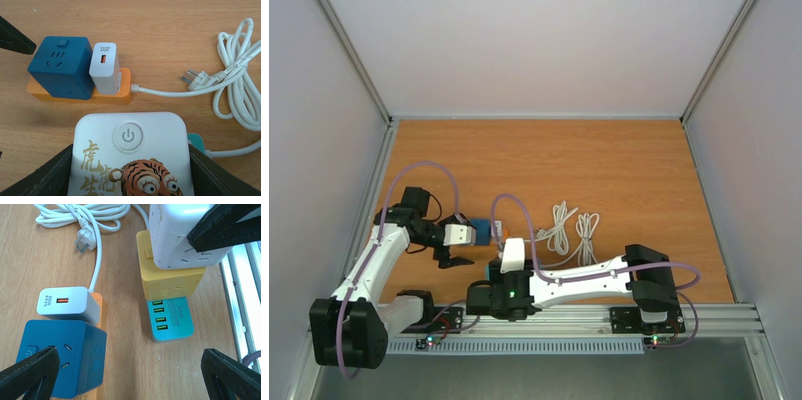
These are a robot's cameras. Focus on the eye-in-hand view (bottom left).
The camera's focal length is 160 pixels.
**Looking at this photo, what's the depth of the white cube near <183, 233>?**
9.4 centimeters

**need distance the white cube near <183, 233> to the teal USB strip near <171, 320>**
11.6 centimeters

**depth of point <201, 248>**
9.6 centimeters

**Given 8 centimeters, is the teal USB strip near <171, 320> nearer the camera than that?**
no

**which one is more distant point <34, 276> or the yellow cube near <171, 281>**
point <34, 276>

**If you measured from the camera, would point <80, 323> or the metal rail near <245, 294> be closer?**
point <80, 323>

